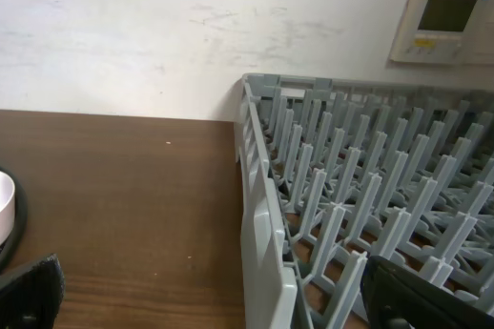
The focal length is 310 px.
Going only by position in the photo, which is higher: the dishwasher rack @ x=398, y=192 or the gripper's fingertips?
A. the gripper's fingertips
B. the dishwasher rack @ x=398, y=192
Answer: B. the dishwasher rack @ x=398, y=192
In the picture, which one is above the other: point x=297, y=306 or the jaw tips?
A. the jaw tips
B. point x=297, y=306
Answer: A. the jaw tips
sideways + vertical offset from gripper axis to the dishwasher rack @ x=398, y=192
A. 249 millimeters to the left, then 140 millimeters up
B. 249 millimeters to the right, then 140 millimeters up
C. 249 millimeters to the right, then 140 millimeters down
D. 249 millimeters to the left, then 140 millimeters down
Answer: C. 249 millimeters to the right, then 140 millimeters down
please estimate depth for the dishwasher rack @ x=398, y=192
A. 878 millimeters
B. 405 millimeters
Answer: B. 405 millimeters
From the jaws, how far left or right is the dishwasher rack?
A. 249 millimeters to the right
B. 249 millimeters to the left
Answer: A. 249 millimeters to the right
